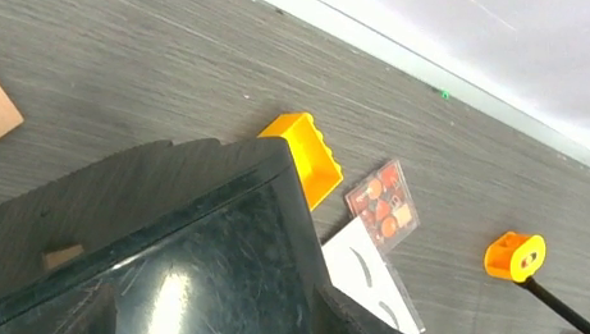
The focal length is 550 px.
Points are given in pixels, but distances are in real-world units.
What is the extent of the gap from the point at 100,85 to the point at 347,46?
0.222 metres

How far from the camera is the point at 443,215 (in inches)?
22.85

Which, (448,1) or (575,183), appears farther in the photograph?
(575,183)

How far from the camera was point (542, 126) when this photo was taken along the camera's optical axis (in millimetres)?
683

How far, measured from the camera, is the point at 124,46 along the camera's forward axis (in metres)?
0.372

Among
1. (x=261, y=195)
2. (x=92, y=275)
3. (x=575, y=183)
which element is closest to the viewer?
(x=92, y=275)

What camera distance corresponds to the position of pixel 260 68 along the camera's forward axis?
17.37 inches

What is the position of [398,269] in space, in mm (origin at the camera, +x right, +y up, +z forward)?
(98, -99, 543)

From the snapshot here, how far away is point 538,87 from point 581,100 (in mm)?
50

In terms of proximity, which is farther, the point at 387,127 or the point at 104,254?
the point at 387,127

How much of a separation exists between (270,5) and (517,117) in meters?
0.342

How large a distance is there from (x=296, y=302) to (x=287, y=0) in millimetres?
291

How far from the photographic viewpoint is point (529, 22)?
1.549ft

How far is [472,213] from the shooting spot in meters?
0.608

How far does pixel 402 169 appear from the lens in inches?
21.29

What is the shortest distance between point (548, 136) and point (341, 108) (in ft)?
1.058

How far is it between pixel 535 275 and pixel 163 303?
0.600 m

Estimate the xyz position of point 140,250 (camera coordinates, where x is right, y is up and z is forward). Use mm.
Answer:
(-55, -29, 188)

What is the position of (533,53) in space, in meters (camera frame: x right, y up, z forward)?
(0.205, 0.097, 0.525)

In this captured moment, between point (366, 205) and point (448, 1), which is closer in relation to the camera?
point (448, 1)

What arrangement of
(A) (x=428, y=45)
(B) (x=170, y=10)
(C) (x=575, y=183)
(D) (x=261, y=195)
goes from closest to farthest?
(D) (x=261, y=195), (B) (x=170, y=10), (A) (x=428, y=45), (C) (x=575, y=183)

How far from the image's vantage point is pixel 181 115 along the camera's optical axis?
400mm

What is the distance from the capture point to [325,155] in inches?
17.59
